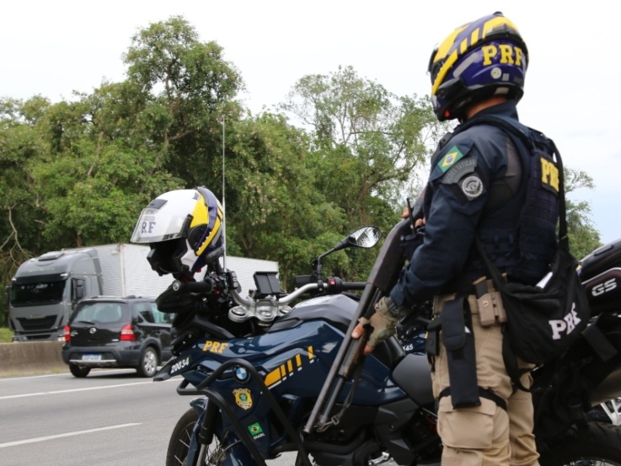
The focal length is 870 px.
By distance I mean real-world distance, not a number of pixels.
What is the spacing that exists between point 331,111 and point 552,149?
1572 inches

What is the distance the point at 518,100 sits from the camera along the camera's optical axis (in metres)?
3.23

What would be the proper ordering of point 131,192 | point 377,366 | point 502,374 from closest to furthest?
point 502,374, point 377,366, point 131,192

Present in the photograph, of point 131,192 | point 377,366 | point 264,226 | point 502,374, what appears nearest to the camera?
point 502,374

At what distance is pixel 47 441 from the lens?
811 centimetres

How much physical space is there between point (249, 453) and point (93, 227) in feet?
81.9

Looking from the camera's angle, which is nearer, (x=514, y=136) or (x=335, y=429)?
(x=514, y=136)

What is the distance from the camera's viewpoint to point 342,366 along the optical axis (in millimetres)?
3462

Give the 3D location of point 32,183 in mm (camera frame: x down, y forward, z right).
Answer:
(-1889, 33192, -10562)

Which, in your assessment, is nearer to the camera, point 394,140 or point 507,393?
point 507,393

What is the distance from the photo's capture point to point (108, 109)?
3042cm

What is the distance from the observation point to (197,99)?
29.9 metres

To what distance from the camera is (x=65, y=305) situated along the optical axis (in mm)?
22994

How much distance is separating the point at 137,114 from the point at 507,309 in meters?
27.7

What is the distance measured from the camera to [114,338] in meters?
16.5

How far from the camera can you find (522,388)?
3072 millimetres

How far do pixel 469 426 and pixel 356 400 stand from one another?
857 mm

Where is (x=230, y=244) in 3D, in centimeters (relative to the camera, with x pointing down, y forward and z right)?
(45, 3343, -307)

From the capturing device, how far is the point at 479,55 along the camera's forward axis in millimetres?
3067

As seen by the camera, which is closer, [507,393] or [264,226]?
[507,393]

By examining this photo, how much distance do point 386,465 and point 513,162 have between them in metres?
1.75

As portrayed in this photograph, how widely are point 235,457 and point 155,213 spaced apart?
47.5 inches

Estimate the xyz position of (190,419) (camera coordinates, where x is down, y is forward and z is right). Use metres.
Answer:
(0.99, 4.63, -0.63)
